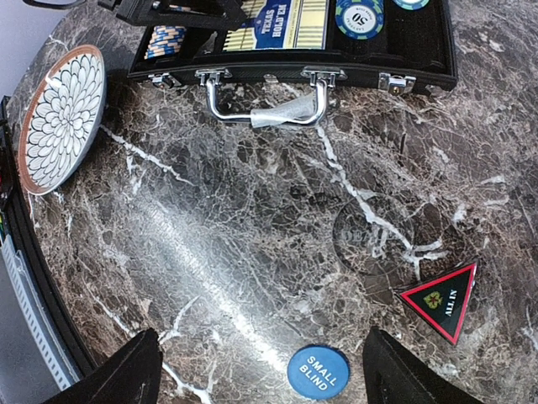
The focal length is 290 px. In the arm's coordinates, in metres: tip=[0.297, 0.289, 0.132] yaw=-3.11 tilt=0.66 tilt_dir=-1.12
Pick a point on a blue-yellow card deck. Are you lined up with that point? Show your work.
Blue-yellow card deck: at (279, 24)
Where the gripper would land if lowered straight down: (310, 294)
Offset right in the picture ≈ -0.012 m
Offset up in the picture ≈ 0.217 m
Picture right, in the arm's axes = (cos(yaw), sin(yaw)) = (cos(-3.11), sin(-3.11)) = (-1.000, -0.032)
Picture up, in the arm's axes = (-sin(yaw), cos(yaw)) = (0.032, -1.000)
Move = offset right × picture right + offset up × picture up = -0.012 × (-1.000, -0.032) + 0.217 × (0.032, -1.000) = (0.019, -0.217) m
New position = tip + move = (0.297, 0.289) + (0.019, -0.217) = (0.316, 0.072) m
Length of the move = √(0.019² + (-0.217)²) = 0.218 m
Lined up (within 0.02 m)? 0.218 ≥ 0.02, so no
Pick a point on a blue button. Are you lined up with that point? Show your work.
Blue button: at (318, 369)
Where the gripper would land if lowered straight down: (310, 294)
Offset right in the picture ≈ 0.008 m
Offset up in the picture ≈ -0.060 m
Picture right, in the arm's axes = (cos(yaw), sin(yaw)) = (cos(-3.11), sin(-3.11)) = (-1.000, -0.032)
Picture up, in the arm's axes = (-sin(yaw), cos(yaw)) = (0.032, -1.000)
Move = offset right × picture right + offset up × picture up = 0.008 × (-1.000, -0.032) + (-0.060) × (0.032, -1.000) = (-0.010, 0.060) m
New position = tip + move = (0.297, 0.289) + (-0.010, 0.060) = (0.287, 0.349) m
Length of the move = √((-0.010)² + 0.060²) = 0.061 m
Lined up (within 0.02 m)? 0.061 ≥ 0.02, so no
